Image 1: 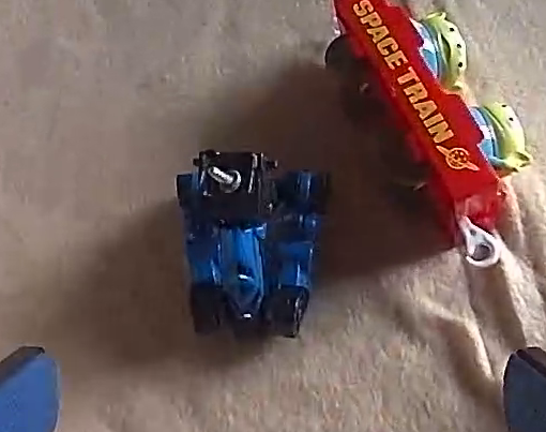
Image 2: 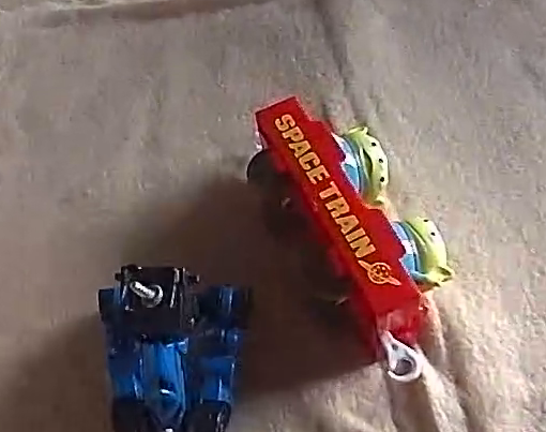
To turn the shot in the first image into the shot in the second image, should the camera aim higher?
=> Yes.
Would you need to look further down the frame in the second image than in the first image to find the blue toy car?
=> Yes.
